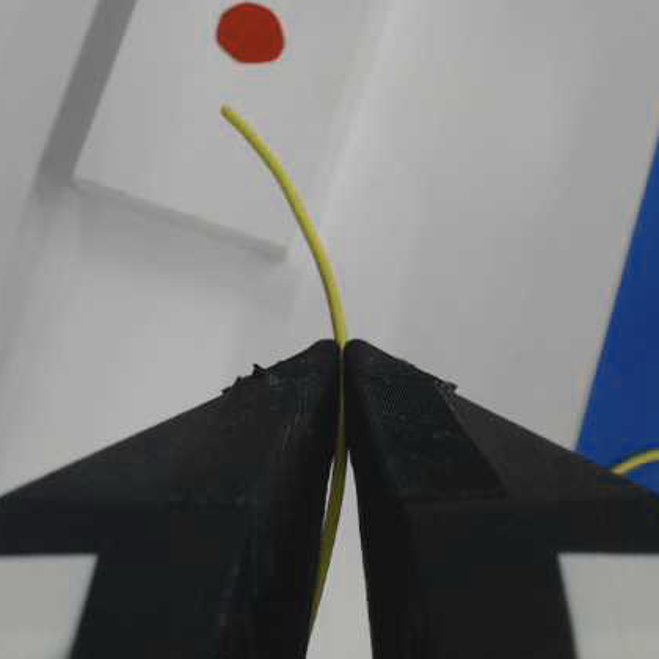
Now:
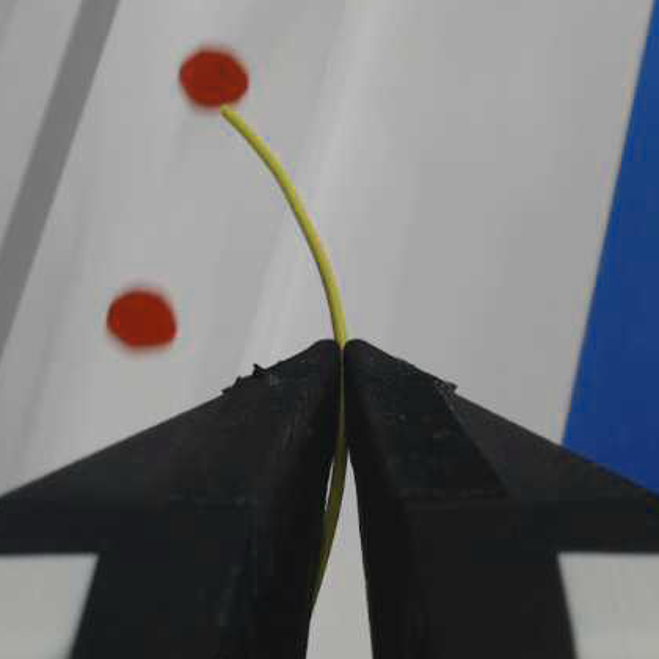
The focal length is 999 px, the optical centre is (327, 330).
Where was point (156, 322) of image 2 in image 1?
[263, 35]
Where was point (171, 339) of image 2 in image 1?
[278, 53]
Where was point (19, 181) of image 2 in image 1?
out of view
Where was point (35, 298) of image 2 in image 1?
[150, 5]
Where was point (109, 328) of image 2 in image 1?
[219, 38]
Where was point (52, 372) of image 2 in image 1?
[164, 75]
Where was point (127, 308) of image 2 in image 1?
[237, 20]
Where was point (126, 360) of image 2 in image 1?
[234, 69]
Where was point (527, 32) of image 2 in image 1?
out of view
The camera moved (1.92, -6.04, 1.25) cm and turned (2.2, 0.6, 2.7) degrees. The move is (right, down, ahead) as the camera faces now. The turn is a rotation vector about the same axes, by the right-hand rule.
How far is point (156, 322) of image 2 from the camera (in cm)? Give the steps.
Match in image 1: (263, 35)
Lens distortion: small
Corrected for the turn = (263, 35) rotated by (-2.2, -0.6, -2.7) degrees = (240, 80)
Disparity in y = 80 - 322 = -242 px
Pixels from centre = 80 - 330 = -250 px
Depth = (focal length * move down - pixels from centre * move ahead) / disparity = (999 * (-6.04) - (-250) * 1.25) / (-242) = (-6033.96 - (-312.5)) / (-242) = -5721.46 / (-242) = 23.6 cm
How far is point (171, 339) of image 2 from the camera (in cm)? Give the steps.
Match in image 1: (278, 53)
Lens distortion: small
Corrected for the turn = (278, 53) rotated by (-2.2, -0.6, -2.7) degrees = (256, 97)
Disparity in y = 97 - 339 = -242 px
Pixels from centre = 97 - 330 = -233 px
Depth = (focal length * move down - pixels from centre * move ahead) / disparity = (999 * (-6.04) - (-233) * 1.25) / (-242) = (-6033.96 - (-291.25)) / (-242) = -5742.71 / (-242) = 23.7 cm
